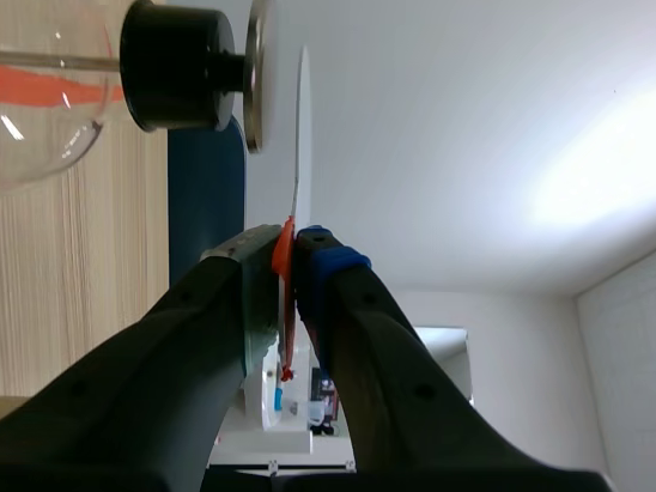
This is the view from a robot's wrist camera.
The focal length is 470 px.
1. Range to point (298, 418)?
2.48 metres
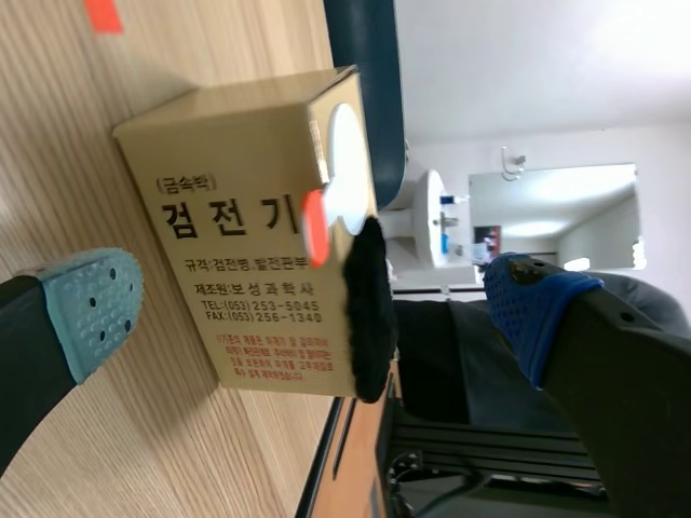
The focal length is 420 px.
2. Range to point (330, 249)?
0.21 metres
